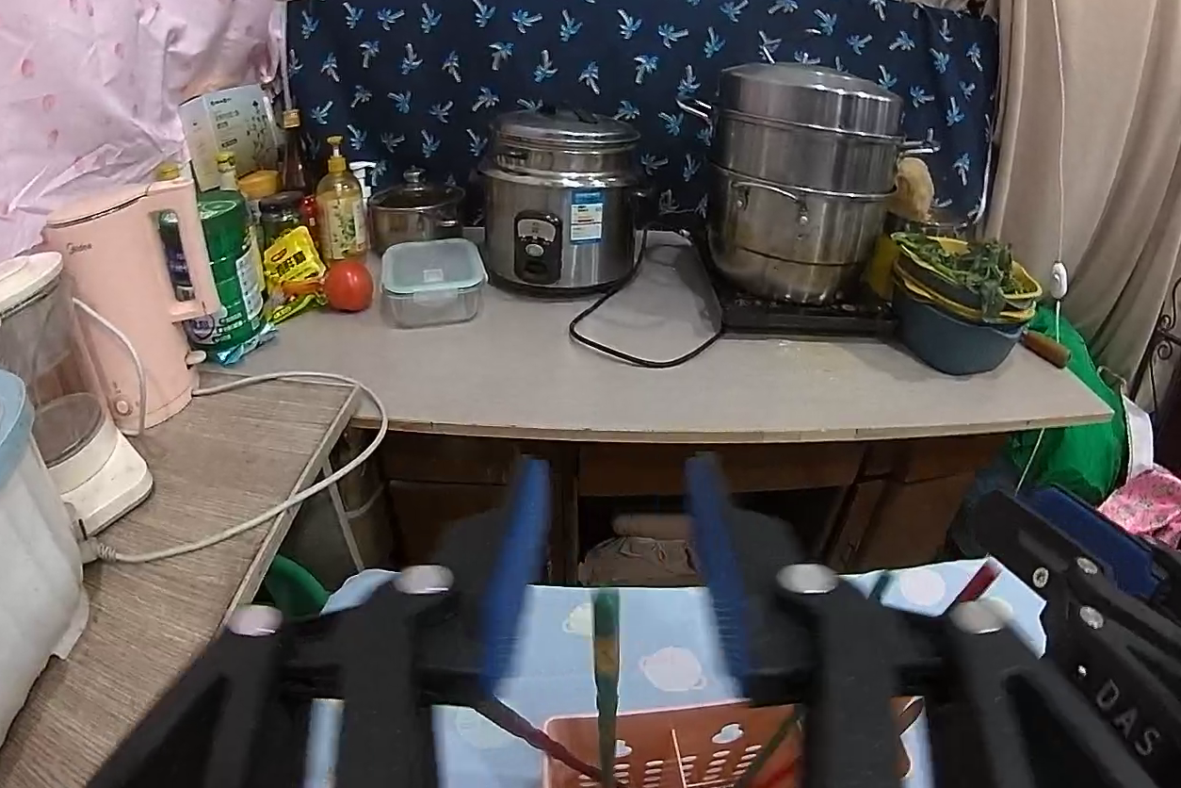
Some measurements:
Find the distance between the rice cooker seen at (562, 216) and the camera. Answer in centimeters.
The rice cooker seen at (562, 216) sits about 81.4 cm away.
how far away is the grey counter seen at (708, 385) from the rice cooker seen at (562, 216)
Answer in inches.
Around 12.5 in.
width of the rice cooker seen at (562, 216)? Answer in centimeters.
Just about 23.3 cm.
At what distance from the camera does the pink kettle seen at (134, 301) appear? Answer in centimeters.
Roughly 44.1 cm.
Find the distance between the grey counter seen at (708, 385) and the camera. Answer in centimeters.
Approximately 69.3 cm.
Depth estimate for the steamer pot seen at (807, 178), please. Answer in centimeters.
The camera is 72.0 cm from the steamer pot seen at (807, 178).
